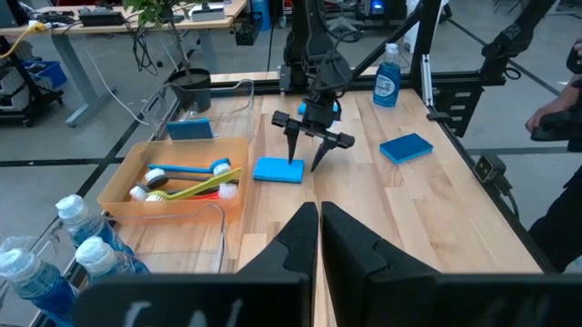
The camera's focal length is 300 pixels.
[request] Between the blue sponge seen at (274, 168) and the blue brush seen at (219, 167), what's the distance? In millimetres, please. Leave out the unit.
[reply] 115
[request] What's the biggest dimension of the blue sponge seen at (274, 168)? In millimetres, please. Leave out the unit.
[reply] 105
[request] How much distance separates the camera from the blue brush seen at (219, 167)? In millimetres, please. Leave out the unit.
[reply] 619
